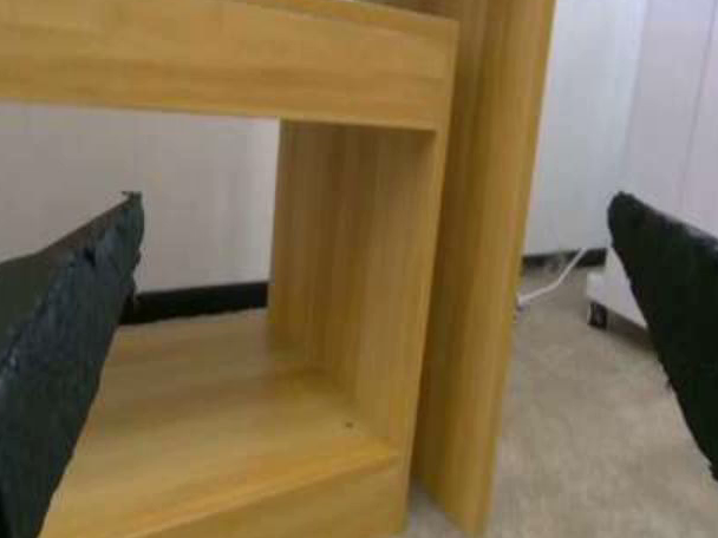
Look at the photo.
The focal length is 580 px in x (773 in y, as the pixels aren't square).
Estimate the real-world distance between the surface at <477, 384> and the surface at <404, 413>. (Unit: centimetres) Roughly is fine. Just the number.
9

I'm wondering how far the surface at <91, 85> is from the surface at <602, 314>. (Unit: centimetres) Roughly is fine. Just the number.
130

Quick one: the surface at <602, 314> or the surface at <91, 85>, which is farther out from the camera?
surface at <602, 314>

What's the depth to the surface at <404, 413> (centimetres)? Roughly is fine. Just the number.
66

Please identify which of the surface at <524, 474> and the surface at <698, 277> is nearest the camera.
surface at <698, 277>

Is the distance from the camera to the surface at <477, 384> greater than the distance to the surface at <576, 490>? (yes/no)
No.

